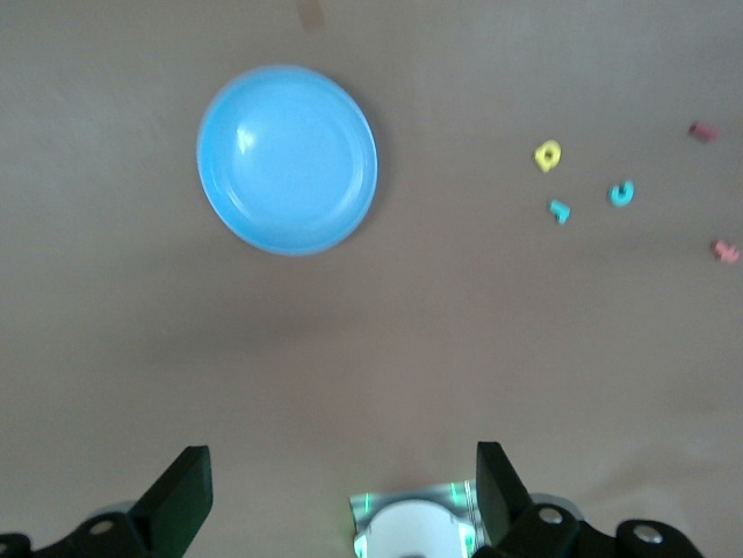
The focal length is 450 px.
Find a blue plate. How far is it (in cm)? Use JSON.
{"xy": [287, 151], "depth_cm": 50.7}
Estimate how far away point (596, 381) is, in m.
0.604
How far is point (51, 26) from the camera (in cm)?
46.8
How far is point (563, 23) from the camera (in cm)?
46.2
